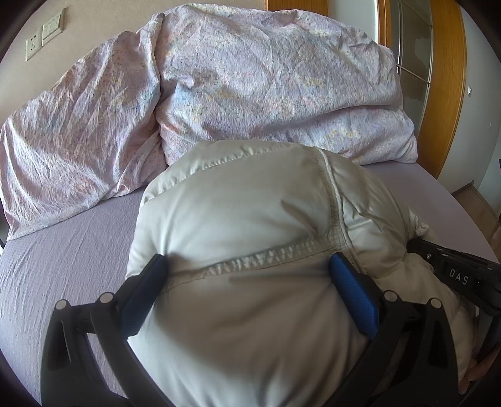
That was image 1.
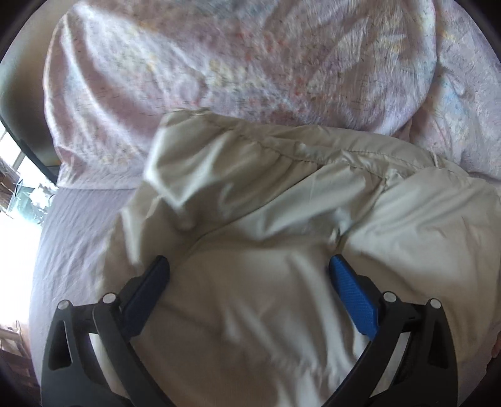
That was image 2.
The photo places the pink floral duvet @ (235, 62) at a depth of 11.6 cm.
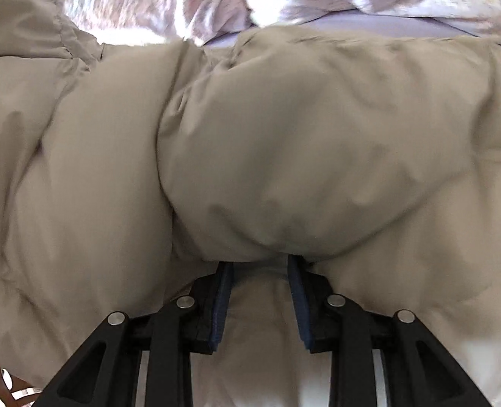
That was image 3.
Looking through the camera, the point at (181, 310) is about 7.3 cm away.
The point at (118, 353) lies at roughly 5.3 cm from the camera.
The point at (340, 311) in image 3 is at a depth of 7.0 cm.
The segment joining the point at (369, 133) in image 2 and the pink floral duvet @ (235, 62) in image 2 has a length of 12.8 cm.
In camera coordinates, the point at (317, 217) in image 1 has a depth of 11.2 cm.
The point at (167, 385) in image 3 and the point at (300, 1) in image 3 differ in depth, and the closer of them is the point at (167, 385) in image 3.
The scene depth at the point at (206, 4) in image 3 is 20.7 cm.
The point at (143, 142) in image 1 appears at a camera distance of 26.8 cm.
